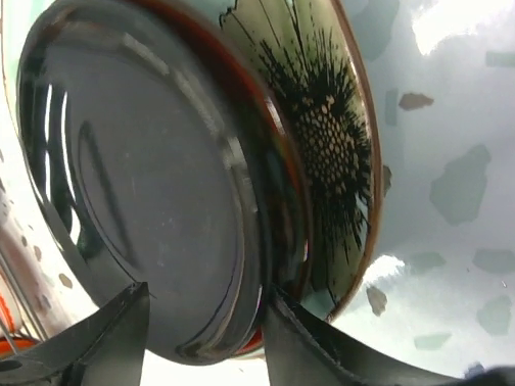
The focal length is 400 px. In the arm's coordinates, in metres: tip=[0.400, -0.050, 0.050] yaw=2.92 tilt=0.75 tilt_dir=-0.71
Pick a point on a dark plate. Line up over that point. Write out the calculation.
Dark plate: pixel (158, 148)
Going straight down, the gripper lands at: (212, 281)
Offset right in the image ≈ -0.028 m
Offset up in the image ≈ 0.046 m
Image right, in the arm's axes = (cos(yaw), sin(yaw)) = (cos(2.92), sin(2.92)) = (-0.976, 0.220)
Image up, in the arm's axes = (-sin(yaw), cos(yaw)) = (-0.220, -0.976)
Move = offset right × image right + offset up × image up = -0.028 × (-0.976, 0.220) + 0.046 × (-0.220, -0.976) = (0.017, -0.051) m
Goal = tip + move = (0.400, -0.050) + (0.017, -0.051) = (0.417, -0.101) m
Length of the move = √(0.017² + (-0.051)²) = 0.054 m
Lined up before moving (within 0.02 m)? 0.054 ≥ 0.02, so no
